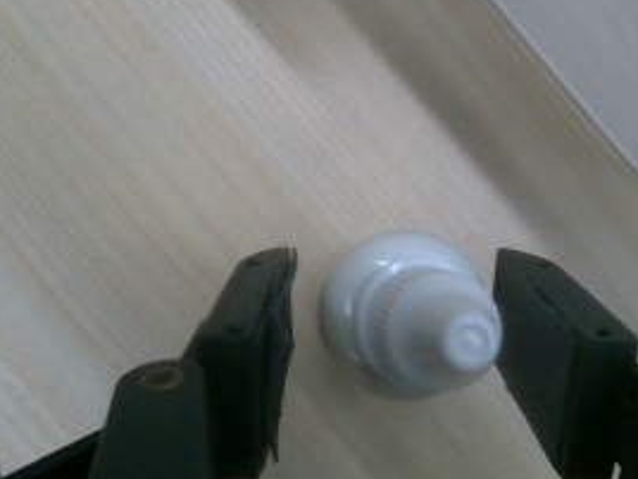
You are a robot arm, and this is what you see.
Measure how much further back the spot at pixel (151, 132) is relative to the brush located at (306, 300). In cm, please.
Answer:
Not found
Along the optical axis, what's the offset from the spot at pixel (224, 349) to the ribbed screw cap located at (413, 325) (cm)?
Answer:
3 centimetres
